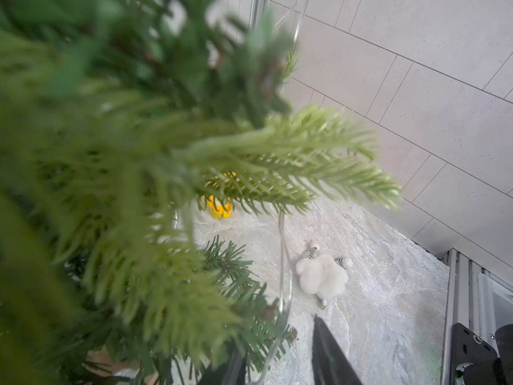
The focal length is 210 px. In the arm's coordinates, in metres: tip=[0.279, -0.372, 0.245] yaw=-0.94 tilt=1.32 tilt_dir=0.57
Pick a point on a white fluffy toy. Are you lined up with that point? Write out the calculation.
White fluffy toy: at (324, 278)
Spot straight below the gripper: below the picture
Error right in the picture ≈ 0.124 m
Error up in the picture ≈ 0.151 m
Picture right, in the arm's axes = (cos(yaw), sin(yaw)) = (cos(-0.94), sin(-0.94)) = (0.590, -0.808)
Picture up, in the arm's axes = (-sin(yaw), cos(yaw)) = (0.808, 0.590)
Move = error right × picture right + error up × picture up = 0.124 × (0.590, -0.808) + 0.151 × (0.808, 0.590) = (0.195, -0.011) m
Goal = tip + move = (0.279, -0.372) + (0.195, -0.011) = (0.474, -0.383) m
Length of the move = √(0.195² + (-0.011)²) = 0.195 m
Lined up (within 0.02 m)? 0.195 ≥ 0.02, so no
